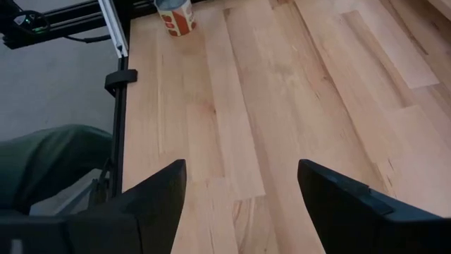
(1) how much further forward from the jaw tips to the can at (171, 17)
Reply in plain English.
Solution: Moving straight along its axis, the tool tip reaches the level of the can at (171, 17) after 0.364 meters.
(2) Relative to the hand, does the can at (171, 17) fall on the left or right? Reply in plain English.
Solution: To line up with the can at (171, 17), the gripper must shift left.
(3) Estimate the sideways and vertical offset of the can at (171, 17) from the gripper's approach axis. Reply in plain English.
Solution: To center the can at (171, 17) on the tool axis, the gripper moves 0.107 meters left and 0.100 meters up.
